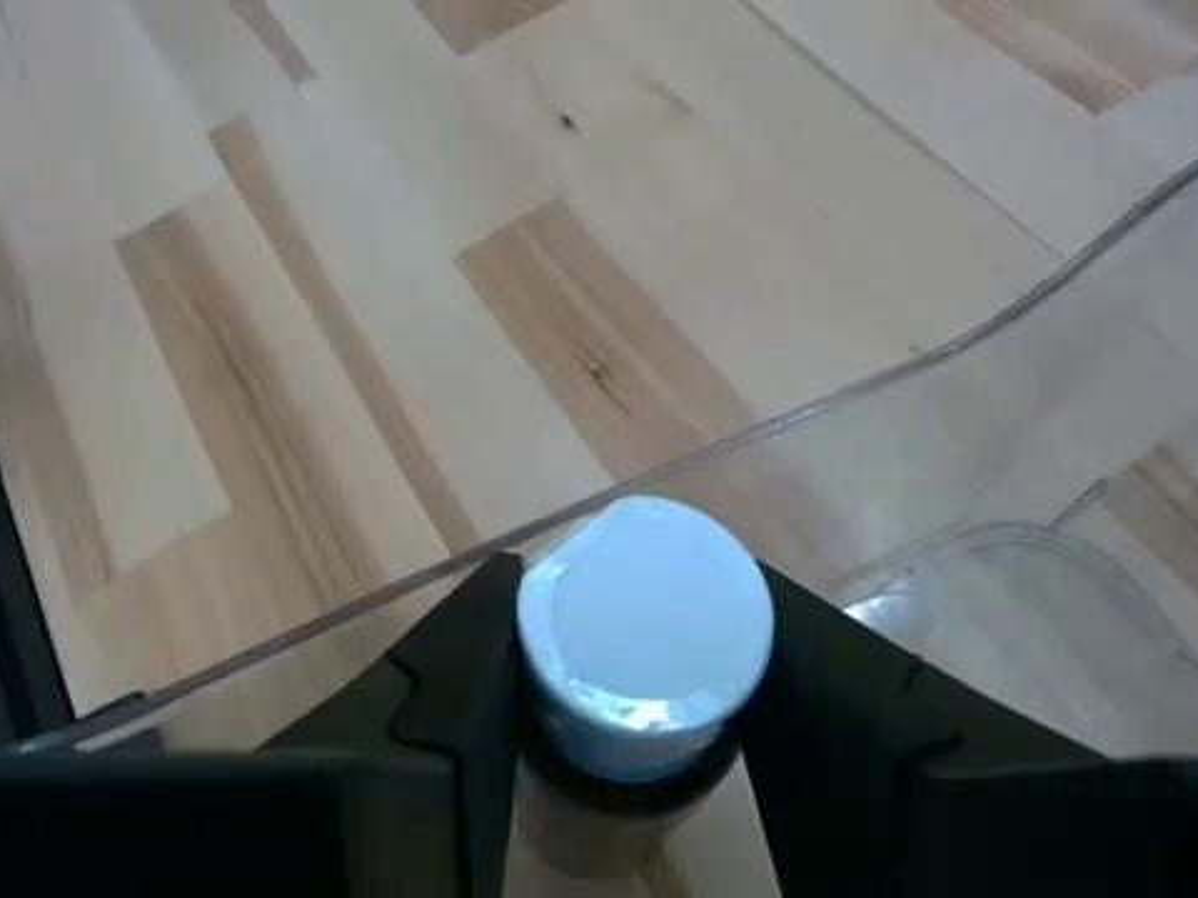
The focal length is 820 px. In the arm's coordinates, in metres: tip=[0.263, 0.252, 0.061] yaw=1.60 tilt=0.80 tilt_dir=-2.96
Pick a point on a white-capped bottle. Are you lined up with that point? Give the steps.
White-capped bottle: pixel (642, 622)
Where the gripper would land if lowered vertically: (628, 589)
Error right in the picture: about 0.003 m
Error up in the picture: about -0.010 m
Picture right, in the arm's axes = (cos(yaw), sin(yaw)) = (cos(1.60), sin(1.60)) = (-0.029, 1.000)
Picture up, in the arm's axes = (-sin(yaw), cos(yaw)) = (-1.000, -0.029)
Move = error right * picture right + error up * picture up = 0.003 * (-0.029, 1.000) + (-0.010) * (-1.000, -0.029) = (0.010, 0.003) m
Goal = tip + move = (0.263, 0.252) + (0.010, 0.003) = (0.273, 0.255) m
Distance to move = sqrt(0.010^2 + 0.003^2) = 0.010 m
Lined up (within 0.02 m)? 0.010 < 0.02, so yes
